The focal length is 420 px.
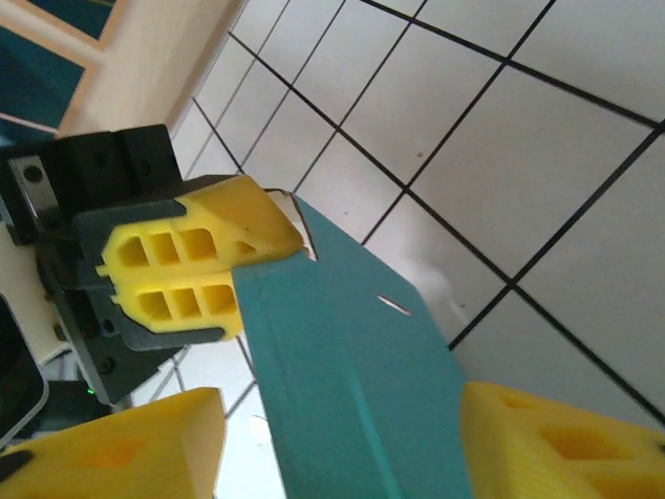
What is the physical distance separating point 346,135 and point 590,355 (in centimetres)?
23.6

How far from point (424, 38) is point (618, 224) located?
197mm

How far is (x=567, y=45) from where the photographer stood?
0.23 m

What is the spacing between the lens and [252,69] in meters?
0.48

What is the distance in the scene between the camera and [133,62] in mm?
606

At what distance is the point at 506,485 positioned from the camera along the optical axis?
0.07 metres

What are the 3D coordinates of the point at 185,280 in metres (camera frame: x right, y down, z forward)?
(-0.049, 0.010, 0.137)

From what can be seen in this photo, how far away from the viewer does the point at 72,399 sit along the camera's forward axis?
52.1 cm

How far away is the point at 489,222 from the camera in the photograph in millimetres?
242

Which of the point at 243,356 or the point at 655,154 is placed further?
the point at 243,356

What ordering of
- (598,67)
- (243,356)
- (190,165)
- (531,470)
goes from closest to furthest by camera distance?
(531,470) → (598,67) → (243,356) → (190,165)

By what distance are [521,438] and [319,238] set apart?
98mm

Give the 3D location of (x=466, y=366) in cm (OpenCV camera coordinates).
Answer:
(7.5, 6.5, 23.1)

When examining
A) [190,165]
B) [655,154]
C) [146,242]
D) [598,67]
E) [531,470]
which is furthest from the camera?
[190,165]

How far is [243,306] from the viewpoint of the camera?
0.12 meters

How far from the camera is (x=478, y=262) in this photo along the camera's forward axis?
240 millimetres

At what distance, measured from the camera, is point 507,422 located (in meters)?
0.07

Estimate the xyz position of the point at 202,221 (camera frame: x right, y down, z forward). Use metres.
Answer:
(-0.040, -0.009, 0.129)

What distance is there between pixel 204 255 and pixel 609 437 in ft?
0.38

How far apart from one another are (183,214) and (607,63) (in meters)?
0.23

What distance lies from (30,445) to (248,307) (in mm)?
64

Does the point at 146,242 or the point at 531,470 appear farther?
the point at 146,242

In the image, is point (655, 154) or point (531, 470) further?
point (655, 154)
